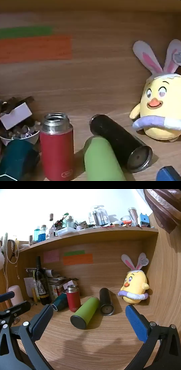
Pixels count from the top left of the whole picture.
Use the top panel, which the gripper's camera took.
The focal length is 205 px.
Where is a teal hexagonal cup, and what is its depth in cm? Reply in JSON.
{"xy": [17, 165], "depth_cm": 34.2}
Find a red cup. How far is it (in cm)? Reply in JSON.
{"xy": [56, 152], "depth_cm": 34.9}
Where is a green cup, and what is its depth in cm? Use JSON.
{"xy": [106, 176], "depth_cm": 29.3}
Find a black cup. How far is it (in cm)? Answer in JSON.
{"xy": [120, 143], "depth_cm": 41.2}
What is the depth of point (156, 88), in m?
0.487
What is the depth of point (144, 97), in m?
0.525
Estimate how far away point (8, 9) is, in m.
0.411
